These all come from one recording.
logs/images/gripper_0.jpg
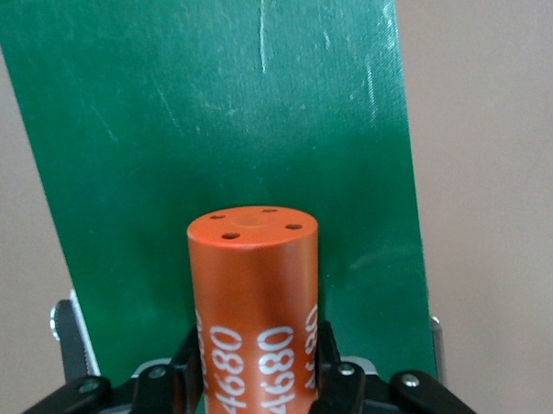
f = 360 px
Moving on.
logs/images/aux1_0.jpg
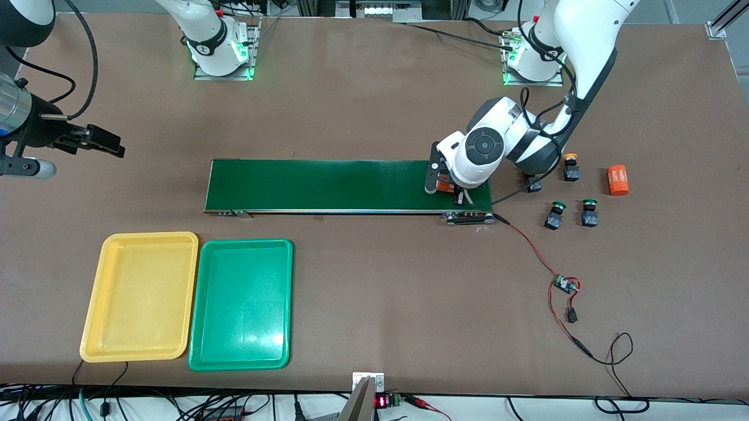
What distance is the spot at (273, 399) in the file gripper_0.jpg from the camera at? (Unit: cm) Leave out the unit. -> 12.2
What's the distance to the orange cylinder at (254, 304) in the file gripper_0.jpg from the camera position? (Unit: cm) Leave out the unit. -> 11.5
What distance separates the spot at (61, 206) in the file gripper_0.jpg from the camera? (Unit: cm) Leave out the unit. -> 13.6
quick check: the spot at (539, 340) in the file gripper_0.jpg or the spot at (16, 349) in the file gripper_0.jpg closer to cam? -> spot at (16, 349) in the file gripper_0.jpg
